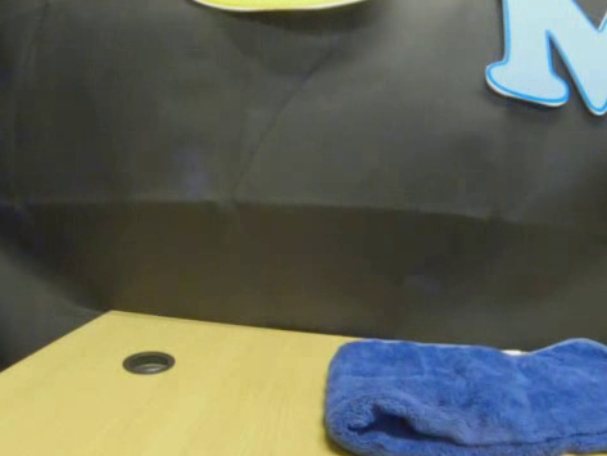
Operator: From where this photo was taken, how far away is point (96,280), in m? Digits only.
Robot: 0.550
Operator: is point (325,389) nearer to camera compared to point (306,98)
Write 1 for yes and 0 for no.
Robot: 1
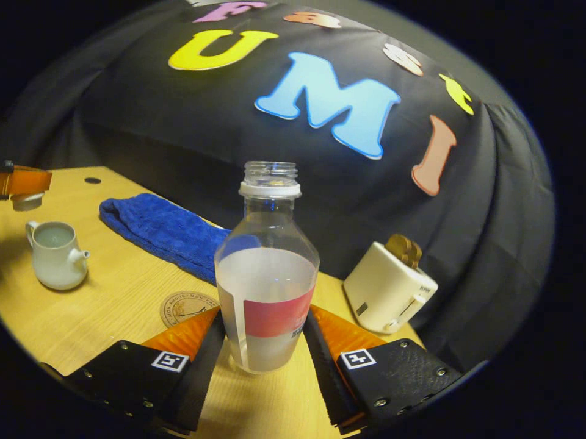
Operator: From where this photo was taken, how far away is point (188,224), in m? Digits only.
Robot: 0.312
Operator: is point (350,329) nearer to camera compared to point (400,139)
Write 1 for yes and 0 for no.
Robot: 1
